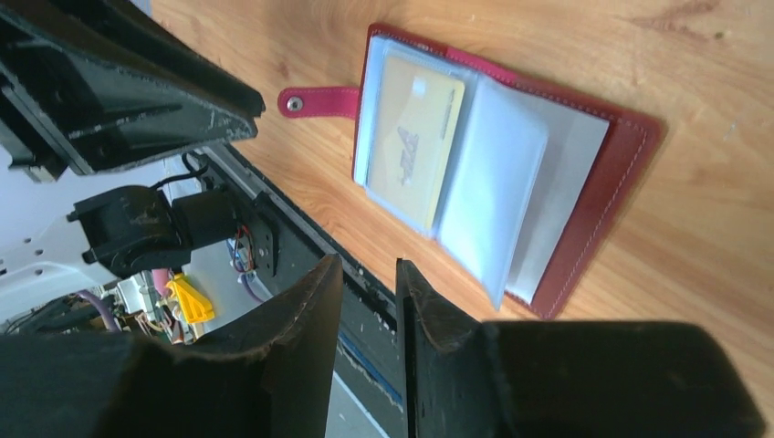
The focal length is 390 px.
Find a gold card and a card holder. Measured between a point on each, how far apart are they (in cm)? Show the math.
Gold card: at (420, 95), depth ≈ 20.1 cm
Card holder: at (581, 184), depth ≈ 15.7 cm
Difference in the image plane ≈ 7.8 cm
Depth difference = 20.1 - 15.7 = 4.4 cm
Straight-line distance = √(difference in the image plane² + depth difference²) = √(7.8² + 4.4²) = 9.0 cm
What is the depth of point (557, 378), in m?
0.031
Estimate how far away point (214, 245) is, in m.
0.604
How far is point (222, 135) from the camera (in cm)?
19.7
